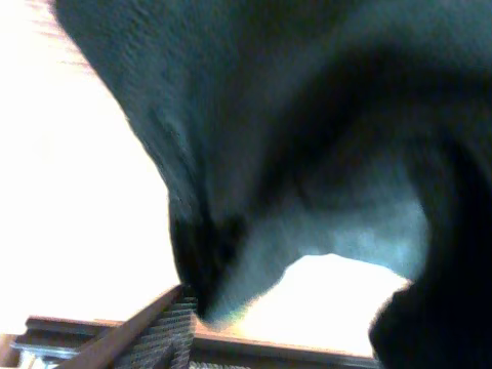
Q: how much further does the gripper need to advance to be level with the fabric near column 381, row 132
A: 0.8cm
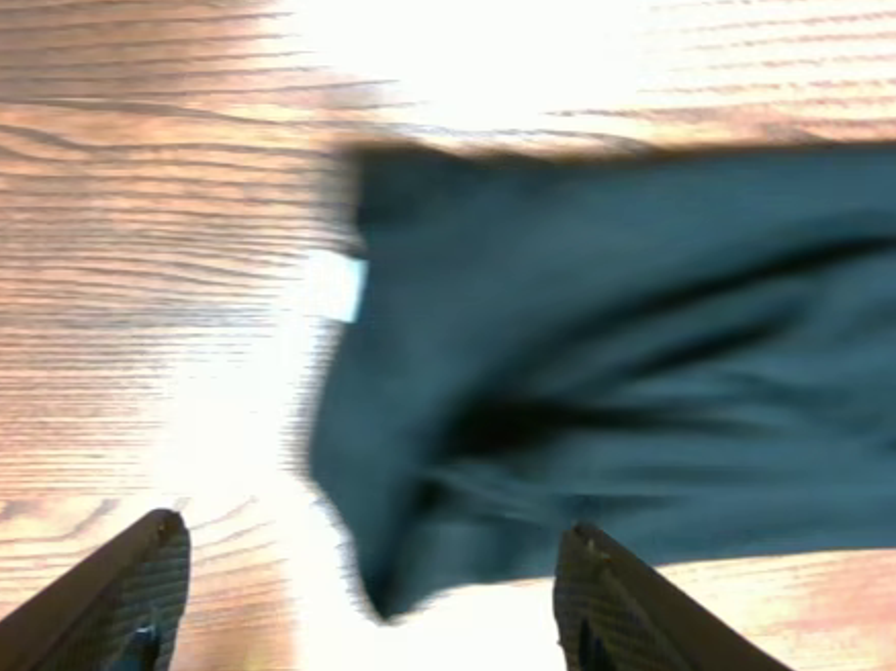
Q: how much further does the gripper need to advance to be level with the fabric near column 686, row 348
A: 16.5cm
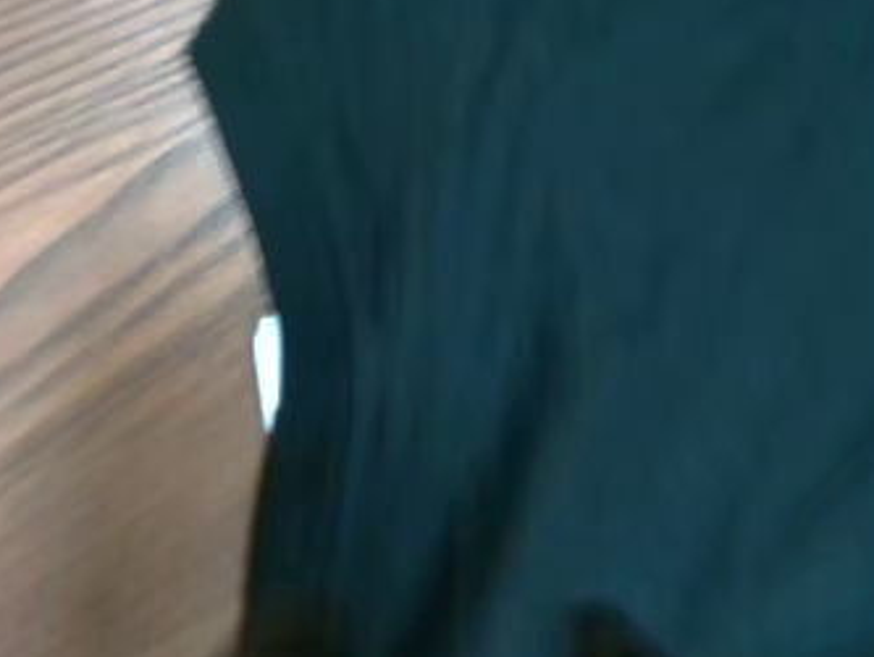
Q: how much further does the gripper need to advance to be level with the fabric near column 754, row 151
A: 17.6cm
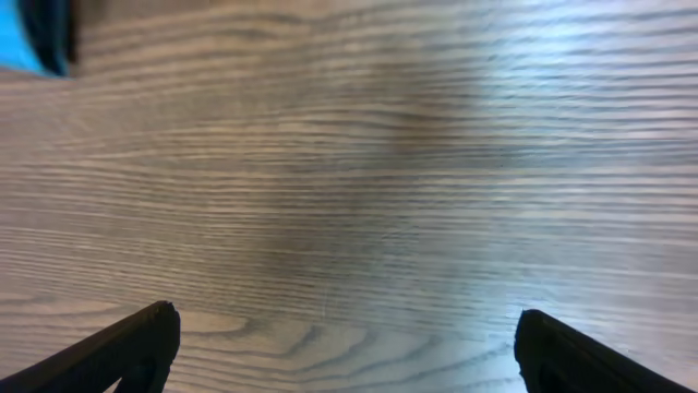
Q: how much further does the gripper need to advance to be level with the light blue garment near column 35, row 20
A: 10.9cm
